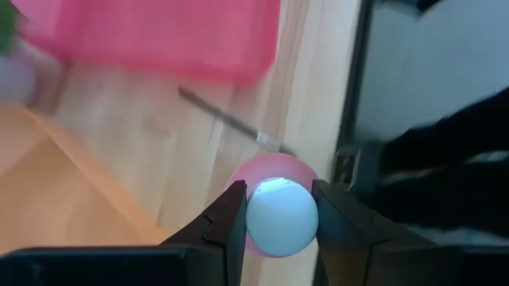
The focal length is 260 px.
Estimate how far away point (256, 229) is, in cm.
9.1
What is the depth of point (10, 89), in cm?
25.0
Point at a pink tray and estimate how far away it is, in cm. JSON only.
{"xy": [196, 39], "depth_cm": 30.9}
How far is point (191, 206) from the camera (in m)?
0.288
